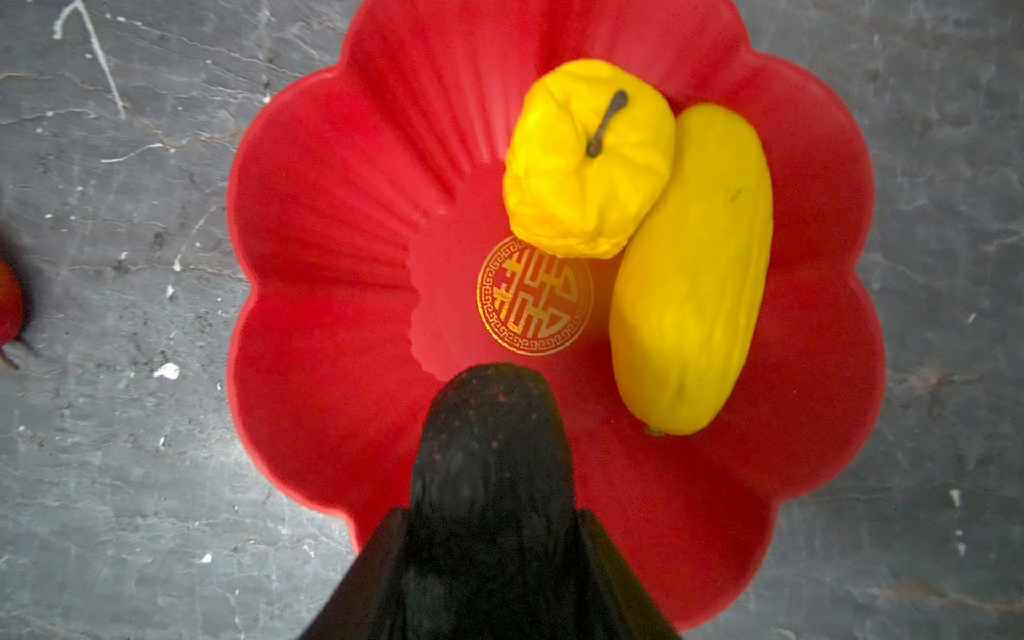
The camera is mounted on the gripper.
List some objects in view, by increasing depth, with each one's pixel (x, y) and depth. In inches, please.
yellow pumpkin: [590, 153]; 4.9 in
yellow pumpkin: [688, 293]; 5.2 in
red flower-shaped bowl: [367, 214]; 6.4 in

